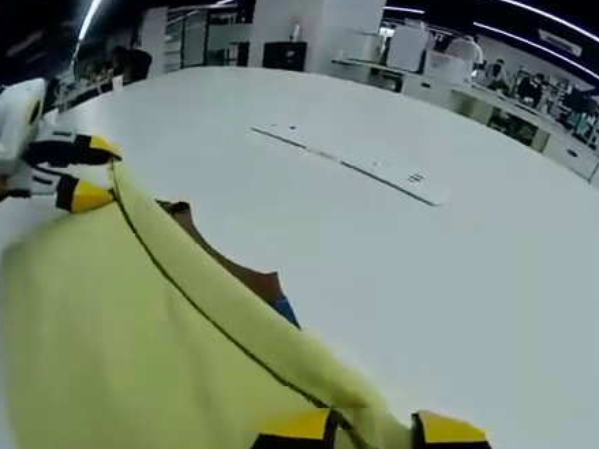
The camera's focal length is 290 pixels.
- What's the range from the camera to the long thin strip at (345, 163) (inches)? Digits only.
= 12.9
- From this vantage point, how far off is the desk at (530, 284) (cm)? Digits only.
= 17.9
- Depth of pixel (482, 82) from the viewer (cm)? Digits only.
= 411.7
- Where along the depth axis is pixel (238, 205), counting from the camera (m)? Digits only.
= 0.250
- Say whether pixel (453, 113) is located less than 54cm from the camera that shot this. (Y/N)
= N
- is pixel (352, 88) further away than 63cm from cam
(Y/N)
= Y
